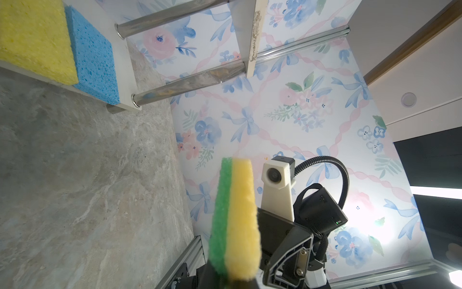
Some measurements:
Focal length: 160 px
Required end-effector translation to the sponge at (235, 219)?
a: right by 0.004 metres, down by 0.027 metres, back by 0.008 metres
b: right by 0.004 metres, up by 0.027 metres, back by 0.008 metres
b
